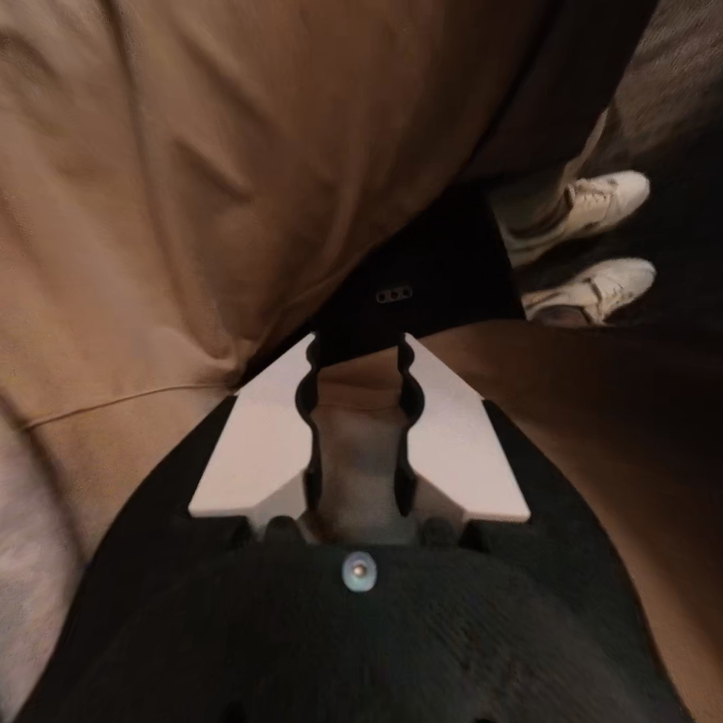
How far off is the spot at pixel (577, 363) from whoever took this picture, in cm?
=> The camera is 13.7 centimeters from the spot at pixel (577, 363).
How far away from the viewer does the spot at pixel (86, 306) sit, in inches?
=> It's roughly 4.5 inches from the lens.
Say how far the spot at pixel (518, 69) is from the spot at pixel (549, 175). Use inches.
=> I'd say 12.1 inches.
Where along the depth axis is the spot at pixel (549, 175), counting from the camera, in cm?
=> Estimated at 39.1 centimeters.
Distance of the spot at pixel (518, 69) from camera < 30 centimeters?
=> Yes.
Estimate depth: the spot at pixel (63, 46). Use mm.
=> It's roughly 100 millimeters from the lens.
